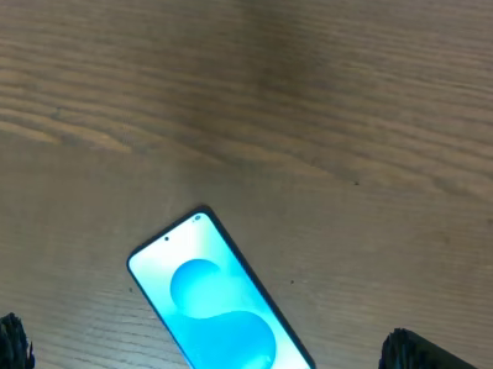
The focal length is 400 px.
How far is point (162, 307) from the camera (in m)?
0.301
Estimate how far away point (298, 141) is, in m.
0.319
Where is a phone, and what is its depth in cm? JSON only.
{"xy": [246, 354], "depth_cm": 29.6}
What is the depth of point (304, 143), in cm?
31.9
